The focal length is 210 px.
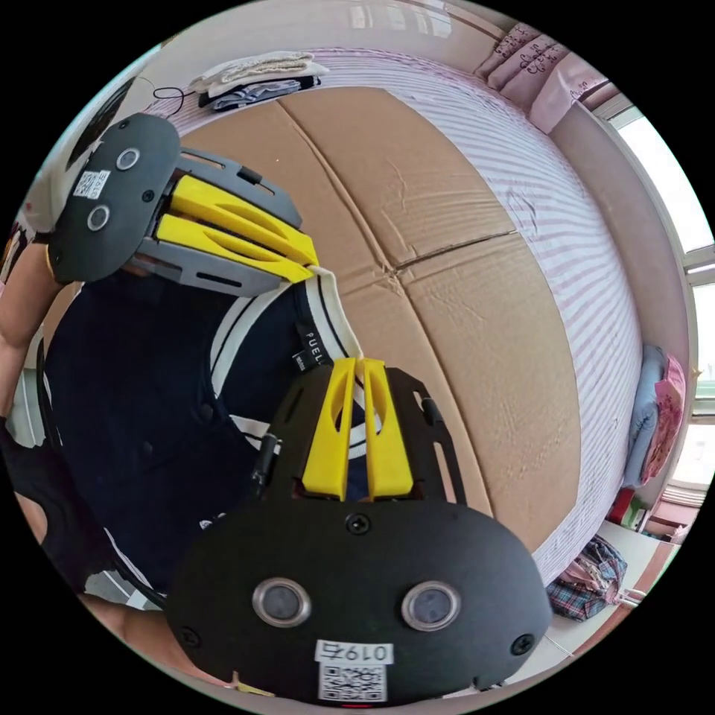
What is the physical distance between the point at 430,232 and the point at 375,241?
3.35 inches

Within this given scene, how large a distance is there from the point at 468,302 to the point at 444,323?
5.2cm

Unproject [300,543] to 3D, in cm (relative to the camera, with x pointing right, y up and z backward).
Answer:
(-1.5, -4.5, -3.9)

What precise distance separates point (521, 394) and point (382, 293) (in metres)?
0.261

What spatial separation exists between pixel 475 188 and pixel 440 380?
0.357 metres

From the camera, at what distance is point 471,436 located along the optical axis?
256 mm

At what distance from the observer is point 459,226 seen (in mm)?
261

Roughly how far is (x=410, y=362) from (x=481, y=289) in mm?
155

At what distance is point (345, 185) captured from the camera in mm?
245

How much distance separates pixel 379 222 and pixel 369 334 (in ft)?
0.523

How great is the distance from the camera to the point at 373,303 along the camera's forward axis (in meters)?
0.248

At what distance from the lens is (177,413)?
201mm

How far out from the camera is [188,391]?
8.05 inches

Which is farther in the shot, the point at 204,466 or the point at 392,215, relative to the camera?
the point at 392,215

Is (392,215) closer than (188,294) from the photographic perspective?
No

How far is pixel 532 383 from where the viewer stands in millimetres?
267

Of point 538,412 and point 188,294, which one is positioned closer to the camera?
point 188,294

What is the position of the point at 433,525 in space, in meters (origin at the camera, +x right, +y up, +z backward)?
(0.019, -0.043, -0.043)

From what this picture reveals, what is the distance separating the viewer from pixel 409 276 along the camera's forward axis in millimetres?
252

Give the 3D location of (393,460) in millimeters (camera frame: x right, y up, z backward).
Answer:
(12, -34, -67)

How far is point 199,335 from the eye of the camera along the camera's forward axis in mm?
206
